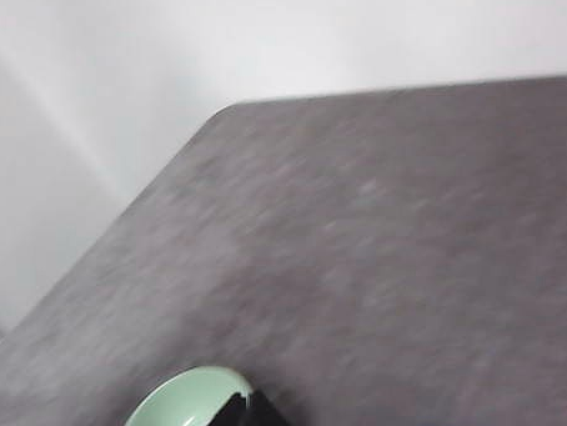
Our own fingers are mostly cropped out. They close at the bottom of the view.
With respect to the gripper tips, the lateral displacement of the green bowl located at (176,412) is 7 cm left.
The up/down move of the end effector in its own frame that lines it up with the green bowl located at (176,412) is 25 cm down.
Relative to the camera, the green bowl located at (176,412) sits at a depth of 54 cm.
